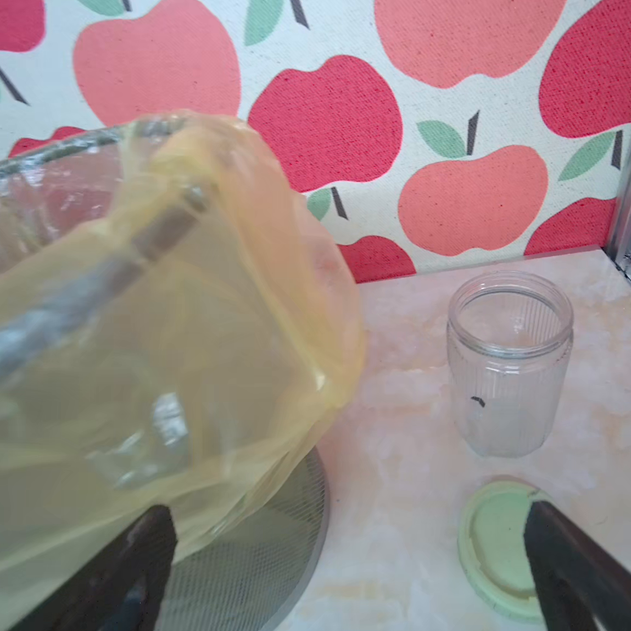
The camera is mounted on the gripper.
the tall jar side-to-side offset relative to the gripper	Right by 4.4 inches
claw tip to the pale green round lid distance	8.8 inches
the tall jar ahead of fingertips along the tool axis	5.2 inches
